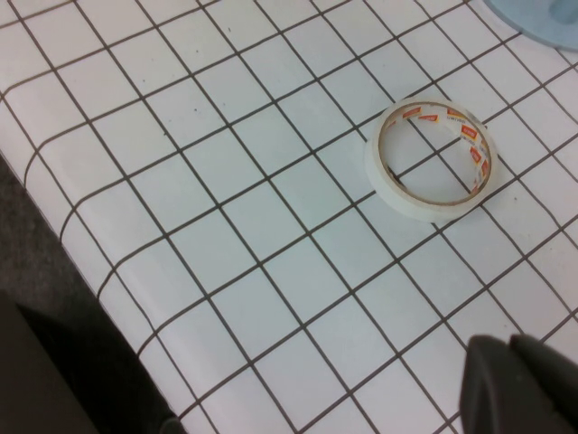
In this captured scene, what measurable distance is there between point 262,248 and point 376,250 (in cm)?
7.6

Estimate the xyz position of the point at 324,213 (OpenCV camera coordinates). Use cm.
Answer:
(2.9, -0.7, 36.6)

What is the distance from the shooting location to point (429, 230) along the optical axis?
0.375 metres

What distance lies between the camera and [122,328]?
0.337m

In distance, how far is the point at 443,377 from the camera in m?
0.340

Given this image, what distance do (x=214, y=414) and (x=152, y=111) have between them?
20.2 centimetres

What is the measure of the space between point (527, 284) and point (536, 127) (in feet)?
0.417

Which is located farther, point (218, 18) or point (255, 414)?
point (218, 18)

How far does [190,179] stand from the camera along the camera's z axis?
1.183 feet

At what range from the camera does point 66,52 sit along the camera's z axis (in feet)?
1.253

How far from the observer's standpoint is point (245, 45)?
0.406 m

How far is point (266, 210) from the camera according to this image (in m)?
0.361

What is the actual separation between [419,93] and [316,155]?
100 millimetres

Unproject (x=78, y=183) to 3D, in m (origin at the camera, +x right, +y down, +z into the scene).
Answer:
(-0.130, -0.026, 0.350)

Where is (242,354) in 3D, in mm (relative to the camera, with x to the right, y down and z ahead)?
(-24, 78, 325)

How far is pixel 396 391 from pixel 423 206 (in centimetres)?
11.9

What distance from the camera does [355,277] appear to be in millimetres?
354

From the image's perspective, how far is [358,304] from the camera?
34.8 cm

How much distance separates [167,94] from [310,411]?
0.755 ft

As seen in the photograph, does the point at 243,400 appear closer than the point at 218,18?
Yes
